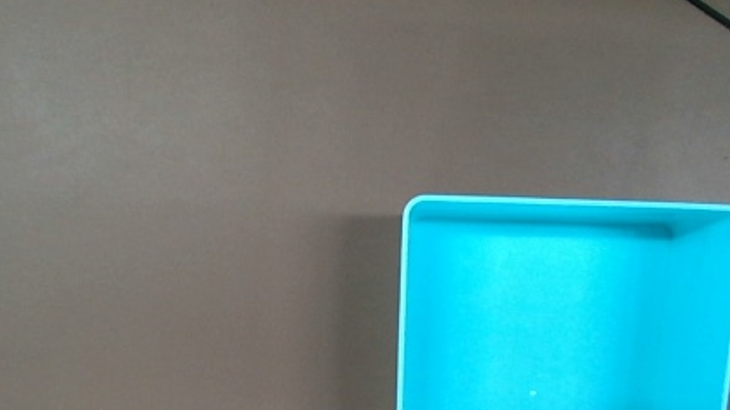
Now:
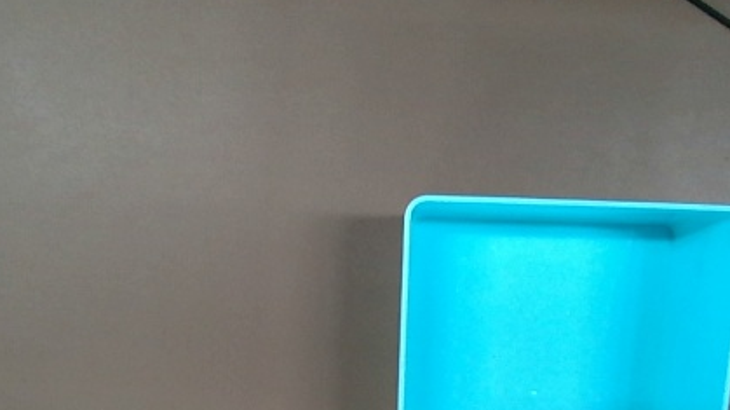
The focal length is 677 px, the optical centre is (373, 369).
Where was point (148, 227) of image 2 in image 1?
[147, 227]
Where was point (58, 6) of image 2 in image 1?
[56, 6]
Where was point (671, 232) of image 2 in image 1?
[670, 232]
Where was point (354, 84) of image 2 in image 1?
[353, 84]
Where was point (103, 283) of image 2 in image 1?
[102, 283]
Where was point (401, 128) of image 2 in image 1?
[400, 127]
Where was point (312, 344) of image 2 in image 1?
[311, 344]
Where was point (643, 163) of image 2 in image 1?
[642, 162]
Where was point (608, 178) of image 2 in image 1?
[607, 178]
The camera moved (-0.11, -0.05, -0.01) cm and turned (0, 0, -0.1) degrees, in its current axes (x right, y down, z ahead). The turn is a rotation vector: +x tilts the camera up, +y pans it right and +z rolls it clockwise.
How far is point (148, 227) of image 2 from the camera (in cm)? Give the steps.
In image 1: (147, 227)
Lens distortion: small
Without the rotation = (147, 227) rotated by (0, 0, 0.1) degrees = (147, 227)
Shift in x = 147 - 148 = -1 px, too small to triangulate
Depth ≈ 55.4 cm
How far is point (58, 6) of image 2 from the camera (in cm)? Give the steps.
In image 1: (56, 6)
Lens distortion: small
Without the rotation = (56, 6) rotated by (0, 0, 0.1) degrees = (57, 5)
Shift in x = 57 - 58 = -1 px, too small to triangulate
Depth ≈ 52.3 cm
